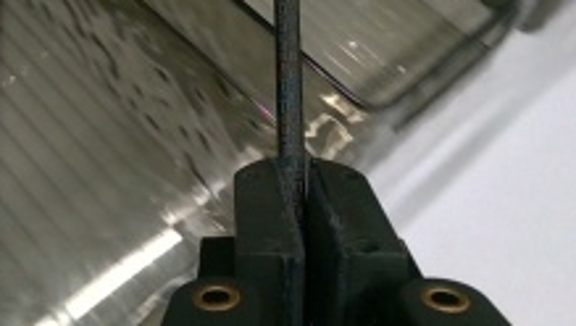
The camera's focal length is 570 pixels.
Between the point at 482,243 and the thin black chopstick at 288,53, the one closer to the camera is the thin black chopstick at 288,53.
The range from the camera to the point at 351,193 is 4 in.
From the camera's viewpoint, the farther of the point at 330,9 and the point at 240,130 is the point at 330,9.
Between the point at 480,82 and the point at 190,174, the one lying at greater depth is the point at 480,82.
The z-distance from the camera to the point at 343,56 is 12 in.
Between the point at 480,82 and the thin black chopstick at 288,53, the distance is 9 in.
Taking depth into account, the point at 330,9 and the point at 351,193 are 10 in apart.
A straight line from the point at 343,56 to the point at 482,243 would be 5 in long.
